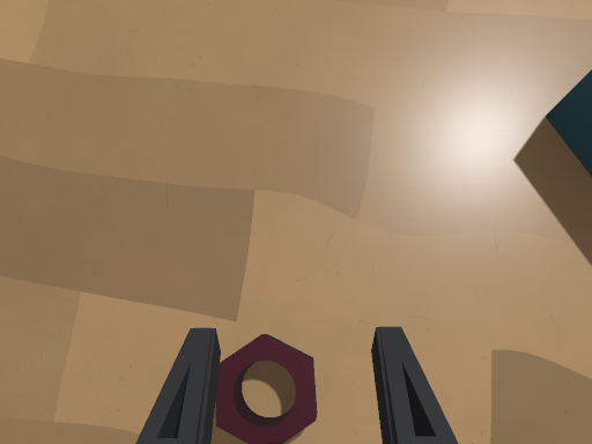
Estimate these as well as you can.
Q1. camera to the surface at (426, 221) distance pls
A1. 8.9 inches.

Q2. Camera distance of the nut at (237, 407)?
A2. 7.8 inches.

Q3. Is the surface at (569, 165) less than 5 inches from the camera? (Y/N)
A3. N.

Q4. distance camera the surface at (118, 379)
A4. 8.7 inches.

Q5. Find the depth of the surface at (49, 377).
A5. 8.8 inches.

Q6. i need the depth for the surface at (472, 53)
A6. 9.5 inches.

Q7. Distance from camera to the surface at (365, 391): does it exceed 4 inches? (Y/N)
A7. Y.

